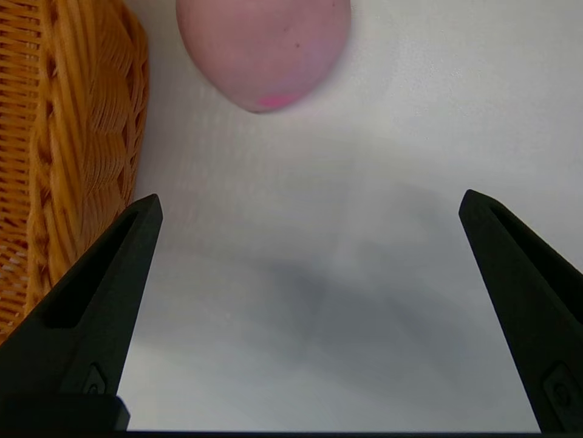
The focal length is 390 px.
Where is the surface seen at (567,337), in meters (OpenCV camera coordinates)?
(0.055, 0.024, 0.080)

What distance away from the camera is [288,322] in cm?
22.3

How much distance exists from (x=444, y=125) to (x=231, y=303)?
0.484ft

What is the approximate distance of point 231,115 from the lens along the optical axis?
20.9cm

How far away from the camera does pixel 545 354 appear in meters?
0.087

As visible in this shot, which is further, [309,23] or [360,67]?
[360,67]

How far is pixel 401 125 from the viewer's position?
0.194 m

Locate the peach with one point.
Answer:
(264,48)

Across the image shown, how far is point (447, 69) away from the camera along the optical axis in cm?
18.6

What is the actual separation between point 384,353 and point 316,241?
0.072 metres

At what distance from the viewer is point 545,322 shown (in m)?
0.087

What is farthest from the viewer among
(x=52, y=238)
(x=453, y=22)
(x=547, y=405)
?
(x=453, y=22)

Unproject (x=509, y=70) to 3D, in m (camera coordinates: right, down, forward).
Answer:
(0.099, -0.067, 0.182)

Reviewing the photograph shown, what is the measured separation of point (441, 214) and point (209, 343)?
0.494 ft

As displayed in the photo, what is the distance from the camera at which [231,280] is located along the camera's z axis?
0.224 m

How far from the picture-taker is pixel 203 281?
0.228 metres

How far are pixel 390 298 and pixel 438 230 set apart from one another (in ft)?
0.142

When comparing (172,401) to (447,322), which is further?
(172,401)
